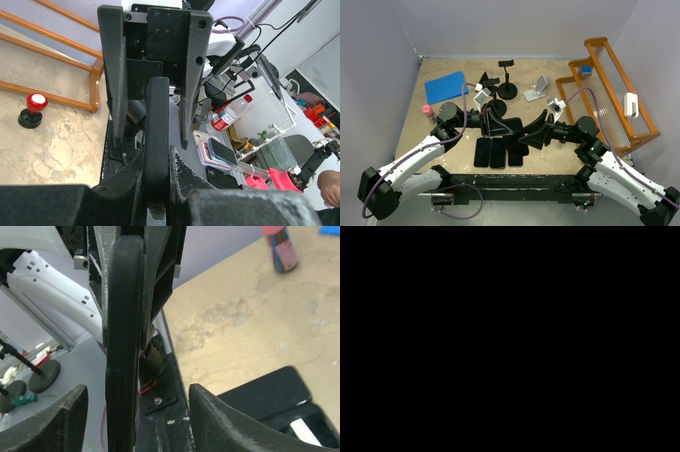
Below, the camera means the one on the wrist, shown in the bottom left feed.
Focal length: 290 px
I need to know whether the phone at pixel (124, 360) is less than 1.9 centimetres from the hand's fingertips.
No.

